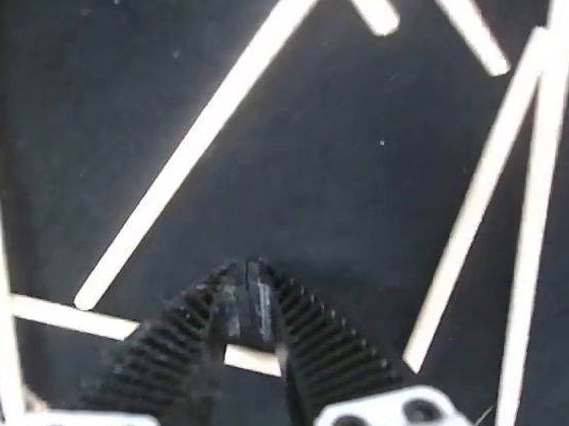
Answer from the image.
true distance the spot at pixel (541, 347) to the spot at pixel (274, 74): 13 centimetres.
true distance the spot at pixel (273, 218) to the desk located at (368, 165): 3 centimetres.
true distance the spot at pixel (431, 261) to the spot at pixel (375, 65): 6 centimetres.
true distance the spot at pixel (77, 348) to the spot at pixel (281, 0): 11 centimetres.
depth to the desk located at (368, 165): 12 centimetres.
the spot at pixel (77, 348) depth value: 14 centimetres.
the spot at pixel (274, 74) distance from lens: 11 centimetres.
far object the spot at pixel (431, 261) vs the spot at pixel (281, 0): The spot at pixel (431, 261).
